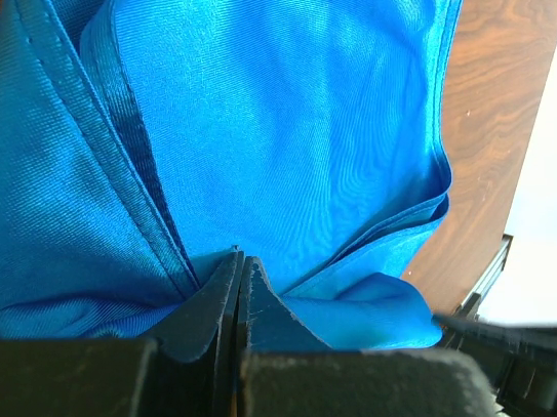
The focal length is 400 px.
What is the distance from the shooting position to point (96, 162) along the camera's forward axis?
0.312 feet

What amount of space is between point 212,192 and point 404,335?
13.0 cm

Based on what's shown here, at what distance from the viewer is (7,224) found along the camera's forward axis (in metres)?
0.085

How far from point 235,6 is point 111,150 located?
0.206 ft

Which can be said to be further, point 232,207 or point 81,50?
point 232,207

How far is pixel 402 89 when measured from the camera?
0.221 m

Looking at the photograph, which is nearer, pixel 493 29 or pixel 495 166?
pixel 493 29

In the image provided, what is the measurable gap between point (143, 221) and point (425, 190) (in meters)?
0.216

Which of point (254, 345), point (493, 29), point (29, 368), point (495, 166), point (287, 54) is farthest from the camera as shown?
point (495, 166)

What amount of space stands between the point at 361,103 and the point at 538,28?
15.12 inches

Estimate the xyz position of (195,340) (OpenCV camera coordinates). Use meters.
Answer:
(-0.015, 0.025, 0.074)

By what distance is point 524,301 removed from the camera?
753mm

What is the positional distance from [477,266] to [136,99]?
22.86 inches

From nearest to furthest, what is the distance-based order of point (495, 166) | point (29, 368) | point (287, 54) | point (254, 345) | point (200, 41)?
point (29, 368)
point (254, 345)
point (200, 41)
point (287, 54)
point (495, 166)

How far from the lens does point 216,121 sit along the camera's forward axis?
0.132 metres

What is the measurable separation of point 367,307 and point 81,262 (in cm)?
14.6

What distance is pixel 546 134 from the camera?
0.648 m

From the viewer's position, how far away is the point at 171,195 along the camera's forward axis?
0.125 meters

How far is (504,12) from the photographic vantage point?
1.084 ft

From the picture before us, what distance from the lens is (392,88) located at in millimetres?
213

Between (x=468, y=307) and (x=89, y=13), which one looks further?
(x=468, y=307)

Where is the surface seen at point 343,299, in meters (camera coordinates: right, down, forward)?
(0.035, 0.050, 0.221)

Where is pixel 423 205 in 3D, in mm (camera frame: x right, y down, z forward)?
(93, -2, 262)
